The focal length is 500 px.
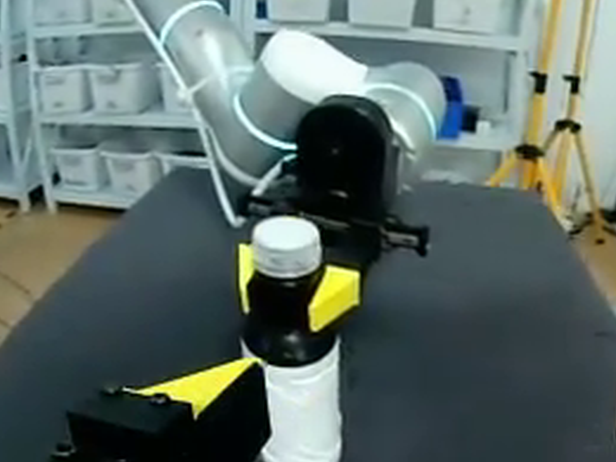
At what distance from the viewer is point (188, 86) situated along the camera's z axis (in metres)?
0.593

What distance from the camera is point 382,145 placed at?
340mm

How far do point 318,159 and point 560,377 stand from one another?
309mm

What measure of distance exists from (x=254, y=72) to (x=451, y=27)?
4.930ft

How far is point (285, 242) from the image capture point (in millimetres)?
280

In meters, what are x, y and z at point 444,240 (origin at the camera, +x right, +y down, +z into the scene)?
(0.192, 0.014, 0.691)

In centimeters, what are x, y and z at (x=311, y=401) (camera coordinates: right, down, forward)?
(-0.2, 11.1, 31.5)

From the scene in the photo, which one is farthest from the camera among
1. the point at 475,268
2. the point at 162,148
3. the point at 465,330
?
the point at 162,148

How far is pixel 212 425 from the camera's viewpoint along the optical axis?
0.091 meters

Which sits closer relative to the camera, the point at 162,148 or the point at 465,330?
the point at 465,330

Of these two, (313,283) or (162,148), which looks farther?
(162,148)

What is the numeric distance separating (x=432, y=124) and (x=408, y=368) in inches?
9.56

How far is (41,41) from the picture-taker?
7.484ft

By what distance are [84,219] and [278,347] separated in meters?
2.482

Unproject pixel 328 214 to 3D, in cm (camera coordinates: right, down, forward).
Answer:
(1.5, -1.2, 36.6)

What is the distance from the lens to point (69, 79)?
220.5 centimetres

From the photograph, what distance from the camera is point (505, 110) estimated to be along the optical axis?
215.1 cm

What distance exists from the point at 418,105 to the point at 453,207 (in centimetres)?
35.8

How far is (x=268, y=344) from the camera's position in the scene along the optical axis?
0.298m

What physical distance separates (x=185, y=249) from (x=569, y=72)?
82.45 inches

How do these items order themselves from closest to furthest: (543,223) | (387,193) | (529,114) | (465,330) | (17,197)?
1. (387,193)
2. (465,330)
3. (543,223)
4. (529,114)
5. (17,197)

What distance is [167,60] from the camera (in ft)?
1.994

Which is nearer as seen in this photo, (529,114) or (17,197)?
(529,114)
